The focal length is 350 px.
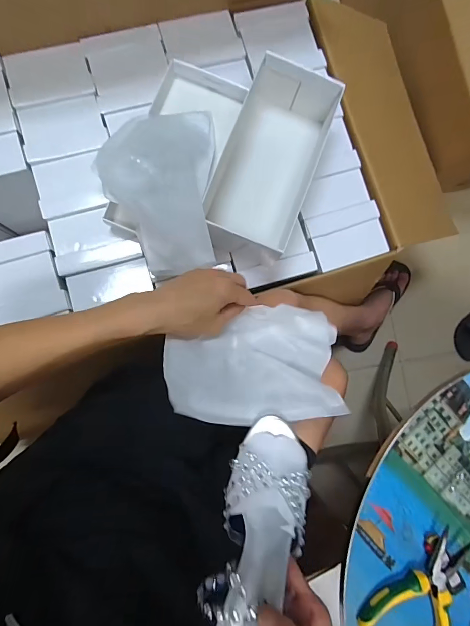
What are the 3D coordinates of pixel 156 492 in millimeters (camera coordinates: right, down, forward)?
(-102, 232, 453)

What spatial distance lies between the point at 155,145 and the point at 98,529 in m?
0.508

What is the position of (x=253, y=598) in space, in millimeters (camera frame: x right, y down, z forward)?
(17, 261, 320)

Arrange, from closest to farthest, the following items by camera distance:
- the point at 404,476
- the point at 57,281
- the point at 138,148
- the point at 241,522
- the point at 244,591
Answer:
1. the point at 244,591
2. the point at 241,522
3. the point at 404,476
4. the point at 138,148
5. the point at 57,281

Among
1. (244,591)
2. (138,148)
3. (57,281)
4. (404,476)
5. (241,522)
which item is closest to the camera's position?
(244,591)

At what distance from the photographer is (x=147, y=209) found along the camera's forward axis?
466mm

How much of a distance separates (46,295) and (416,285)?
97.2 centimetres

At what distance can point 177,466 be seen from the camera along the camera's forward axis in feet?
1.656

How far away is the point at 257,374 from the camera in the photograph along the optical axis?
0.429m

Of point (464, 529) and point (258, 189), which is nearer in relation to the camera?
point (464, 529)

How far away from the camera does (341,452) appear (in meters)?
0.828

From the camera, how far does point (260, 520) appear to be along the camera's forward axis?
1.214 ft

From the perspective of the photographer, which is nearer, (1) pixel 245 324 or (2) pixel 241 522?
(2) pixel 241 522

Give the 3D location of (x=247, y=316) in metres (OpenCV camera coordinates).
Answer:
(0.015, 0.004, 0.440)

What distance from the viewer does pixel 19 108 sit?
1.968 feet

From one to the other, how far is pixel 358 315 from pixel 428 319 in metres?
0.341

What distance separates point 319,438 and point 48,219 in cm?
56.4

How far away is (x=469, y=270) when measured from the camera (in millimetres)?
988

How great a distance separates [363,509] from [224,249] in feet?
1.398

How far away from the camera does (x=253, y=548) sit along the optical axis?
352mm

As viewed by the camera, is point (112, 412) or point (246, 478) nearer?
point (246, 478)

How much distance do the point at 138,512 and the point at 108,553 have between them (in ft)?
0.227

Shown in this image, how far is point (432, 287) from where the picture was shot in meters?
1.023
